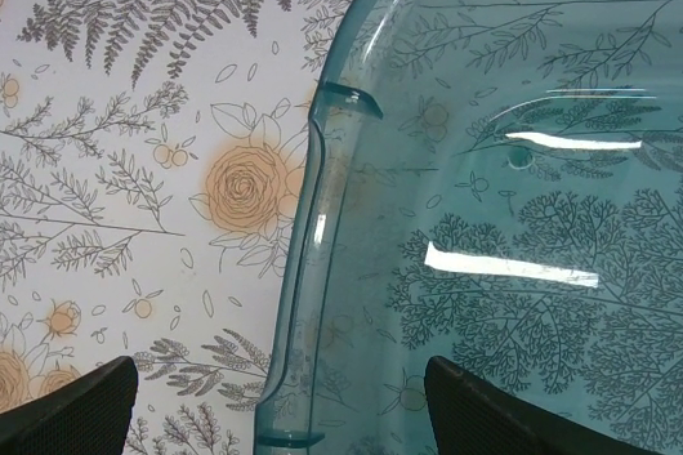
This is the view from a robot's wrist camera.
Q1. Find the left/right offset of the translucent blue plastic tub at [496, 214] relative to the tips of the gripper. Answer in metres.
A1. right: 0.088

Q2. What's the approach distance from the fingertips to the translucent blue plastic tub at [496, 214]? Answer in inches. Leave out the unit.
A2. 3.1

